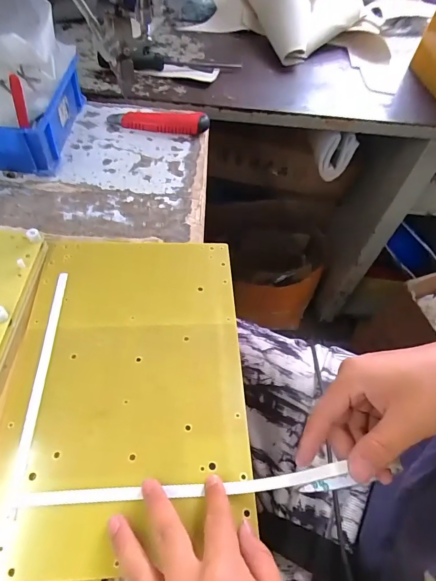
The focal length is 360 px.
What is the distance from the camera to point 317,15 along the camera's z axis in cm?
81.1

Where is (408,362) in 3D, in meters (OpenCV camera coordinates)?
(0.135, 0.051, 0.255)

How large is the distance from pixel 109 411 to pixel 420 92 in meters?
0.770

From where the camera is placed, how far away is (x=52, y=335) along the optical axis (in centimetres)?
33.0

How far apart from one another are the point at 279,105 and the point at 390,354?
1.657 feet

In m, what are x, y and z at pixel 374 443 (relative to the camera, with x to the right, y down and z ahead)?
(0.104, 0.102, 0.240)

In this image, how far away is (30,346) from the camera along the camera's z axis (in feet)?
1.068

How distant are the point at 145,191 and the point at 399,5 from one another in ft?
2.950

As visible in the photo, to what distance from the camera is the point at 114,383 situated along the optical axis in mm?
312

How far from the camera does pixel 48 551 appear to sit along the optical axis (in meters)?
0.244

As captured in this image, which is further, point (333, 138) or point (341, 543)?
point (333, 138)

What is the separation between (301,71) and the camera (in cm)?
70.3

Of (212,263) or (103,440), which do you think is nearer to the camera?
(103,440)

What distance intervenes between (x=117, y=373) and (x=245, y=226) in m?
0.830

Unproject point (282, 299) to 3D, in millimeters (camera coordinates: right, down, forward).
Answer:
(208, 30, 1170)

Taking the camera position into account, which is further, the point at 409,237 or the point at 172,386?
the point at 409,237

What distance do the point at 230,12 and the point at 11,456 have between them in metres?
0.870

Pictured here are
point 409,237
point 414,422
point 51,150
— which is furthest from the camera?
point 409,237

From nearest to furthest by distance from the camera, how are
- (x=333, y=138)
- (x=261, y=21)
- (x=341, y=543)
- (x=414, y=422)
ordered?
(x=414, y=422), (x=341, y=543), (x=333, y=138), (x=261, y=21)

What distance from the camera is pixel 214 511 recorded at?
9.44 inches

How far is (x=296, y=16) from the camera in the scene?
79.3 cm

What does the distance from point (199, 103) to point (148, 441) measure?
1.732ft

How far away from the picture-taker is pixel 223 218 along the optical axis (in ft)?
3.490
